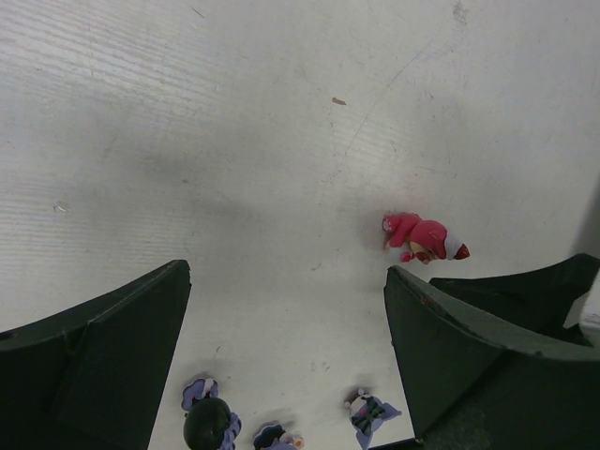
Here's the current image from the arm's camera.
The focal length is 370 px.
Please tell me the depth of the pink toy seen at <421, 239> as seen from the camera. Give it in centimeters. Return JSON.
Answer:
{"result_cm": 29.2}
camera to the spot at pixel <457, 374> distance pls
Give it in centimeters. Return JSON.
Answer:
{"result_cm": 8.1}
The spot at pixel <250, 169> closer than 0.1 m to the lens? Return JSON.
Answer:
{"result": false}
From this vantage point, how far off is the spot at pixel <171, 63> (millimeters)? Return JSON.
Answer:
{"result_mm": 215}
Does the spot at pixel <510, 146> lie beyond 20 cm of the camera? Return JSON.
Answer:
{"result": true}
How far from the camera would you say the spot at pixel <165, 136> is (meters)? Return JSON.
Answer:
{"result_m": 0.225}
